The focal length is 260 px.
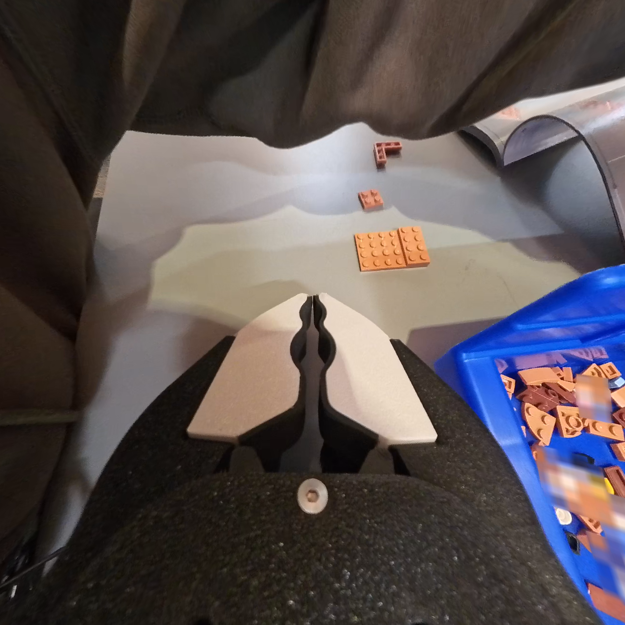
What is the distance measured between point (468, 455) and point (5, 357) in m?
0.178

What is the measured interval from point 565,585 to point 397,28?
5.68 inches

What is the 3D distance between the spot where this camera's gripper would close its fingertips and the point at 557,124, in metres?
0.255

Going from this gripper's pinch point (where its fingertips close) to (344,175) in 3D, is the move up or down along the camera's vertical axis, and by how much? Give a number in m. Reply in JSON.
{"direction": "up", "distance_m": 0.110}

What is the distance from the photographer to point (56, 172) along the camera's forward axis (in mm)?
117

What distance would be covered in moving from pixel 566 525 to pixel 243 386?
171mm

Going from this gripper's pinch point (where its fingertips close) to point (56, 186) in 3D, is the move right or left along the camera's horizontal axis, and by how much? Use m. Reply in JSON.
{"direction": "left", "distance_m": 0.118}

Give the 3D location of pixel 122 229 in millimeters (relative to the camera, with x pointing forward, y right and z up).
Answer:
(210, -152, 67)

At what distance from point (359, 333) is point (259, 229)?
14.3 cm

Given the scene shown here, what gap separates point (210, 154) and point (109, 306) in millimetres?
161

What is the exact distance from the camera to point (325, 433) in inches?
2.98

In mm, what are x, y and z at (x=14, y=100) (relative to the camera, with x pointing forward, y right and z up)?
(90, -102, 73)

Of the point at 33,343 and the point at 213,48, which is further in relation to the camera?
the point at 33,343

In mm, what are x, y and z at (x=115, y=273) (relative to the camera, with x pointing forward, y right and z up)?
(194, -146, 29)

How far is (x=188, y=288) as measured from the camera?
18.8 centimetres

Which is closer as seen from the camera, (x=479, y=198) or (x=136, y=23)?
(x=136, y=23)

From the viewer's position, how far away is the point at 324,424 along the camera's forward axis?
2.92 inches

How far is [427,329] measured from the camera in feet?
0.562

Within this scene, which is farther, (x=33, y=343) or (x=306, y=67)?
(x=33, y=343)

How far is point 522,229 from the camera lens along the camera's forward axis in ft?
0.656

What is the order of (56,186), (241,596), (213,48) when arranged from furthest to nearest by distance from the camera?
(56,186) > (213,48) > (241,596)

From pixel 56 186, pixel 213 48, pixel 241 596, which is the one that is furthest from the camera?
pixel 56 186

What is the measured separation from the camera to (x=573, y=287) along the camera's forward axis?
74 millimetres

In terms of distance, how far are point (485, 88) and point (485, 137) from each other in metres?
0.160

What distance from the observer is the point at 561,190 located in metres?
0.213

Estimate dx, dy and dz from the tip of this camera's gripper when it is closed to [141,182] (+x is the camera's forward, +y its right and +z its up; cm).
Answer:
(8.5, -15.0, 10.6)

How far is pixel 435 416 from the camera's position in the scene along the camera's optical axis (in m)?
0.069
